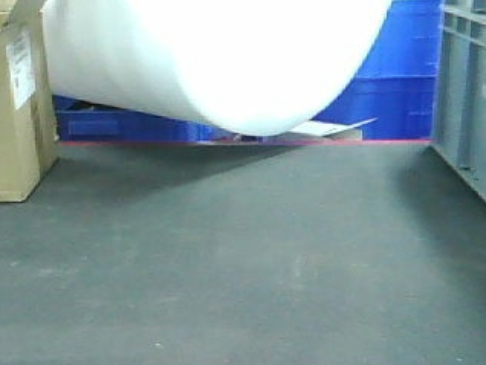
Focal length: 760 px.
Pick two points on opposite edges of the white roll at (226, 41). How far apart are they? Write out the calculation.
True size ≈ 56.1 cm
Endpoints: (48, 41), (373, 41)
Size in the image = 373 − 48 = 325 px
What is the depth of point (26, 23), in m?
1.153
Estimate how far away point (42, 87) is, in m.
1.238
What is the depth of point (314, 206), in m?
1.036
